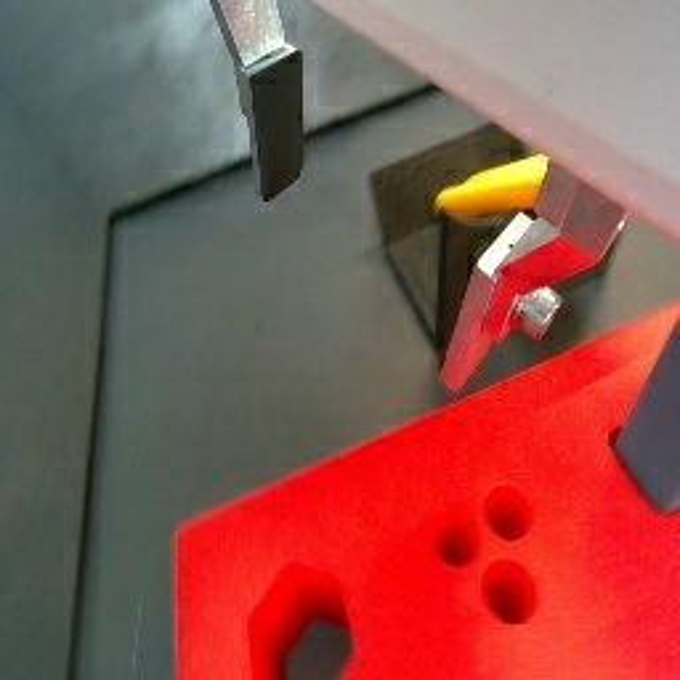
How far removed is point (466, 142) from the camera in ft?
0.967

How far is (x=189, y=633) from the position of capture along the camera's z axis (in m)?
0.139

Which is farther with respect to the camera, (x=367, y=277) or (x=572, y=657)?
(x=367, y=277)

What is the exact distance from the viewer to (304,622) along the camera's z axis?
0.171m

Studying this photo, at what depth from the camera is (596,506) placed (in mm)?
141

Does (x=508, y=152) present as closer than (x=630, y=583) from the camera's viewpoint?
No

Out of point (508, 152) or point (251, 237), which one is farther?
point (251, 237)

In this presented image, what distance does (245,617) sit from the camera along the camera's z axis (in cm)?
13.9

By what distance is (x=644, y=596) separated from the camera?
4.95 inches

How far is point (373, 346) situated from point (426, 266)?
0.188ft

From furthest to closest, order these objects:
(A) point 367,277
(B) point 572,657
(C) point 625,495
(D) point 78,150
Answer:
(D) point 78,150 → (A) point 367,277 → (C) point 625,495 → (B) point 572,657

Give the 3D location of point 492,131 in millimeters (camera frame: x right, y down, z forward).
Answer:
(115, -114, 297)

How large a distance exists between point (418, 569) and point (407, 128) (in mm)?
320

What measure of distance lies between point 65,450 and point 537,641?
236 mm

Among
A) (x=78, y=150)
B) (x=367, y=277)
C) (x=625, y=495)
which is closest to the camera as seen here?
(x=625, y=495)

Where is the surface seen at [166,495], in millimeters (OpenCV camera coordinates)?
(-90, 62, 225)

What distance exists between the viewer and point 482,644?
12.6 cm

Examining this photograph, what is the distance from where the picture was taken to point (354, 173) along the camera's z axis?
358mm

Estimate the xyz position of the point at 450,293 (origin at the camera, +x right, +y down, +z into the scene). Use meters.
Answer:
(0.063, -0.020, 0.220)

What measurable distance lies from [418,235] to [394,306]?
49mm

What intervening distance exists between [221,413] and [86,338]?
11.0cm

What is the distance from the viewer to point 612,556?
0.133m

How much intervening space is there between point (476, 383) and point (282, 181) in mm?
136
